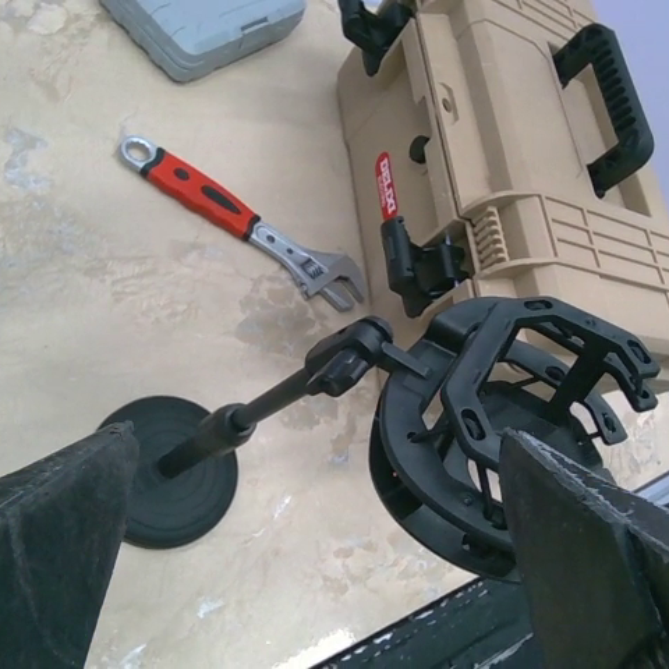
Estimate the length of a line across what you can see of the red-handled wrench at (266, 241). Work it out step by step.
True span ≈ 25.2 cm
Edges: (121, 157), (363, 298)
Span in pixels = √((363 - 121)² + (298 - 157)²) = 280 px
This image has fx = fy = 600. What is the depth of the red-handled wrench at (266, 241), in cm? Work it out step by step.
Depth = focal length · true span / span in pixels = 600 · 25.2 / 280 = 54.0 cm
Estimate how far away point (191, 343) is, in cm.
48.8
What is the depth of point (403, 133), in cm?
55.4
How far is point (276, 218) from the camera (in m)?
0.583
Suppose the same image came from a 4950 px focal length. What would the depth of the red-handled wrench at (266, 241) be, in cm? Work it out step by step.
Depth = focal length · true span / span in pixels = 4950 · 25.2 / 280 = 445.5 cm
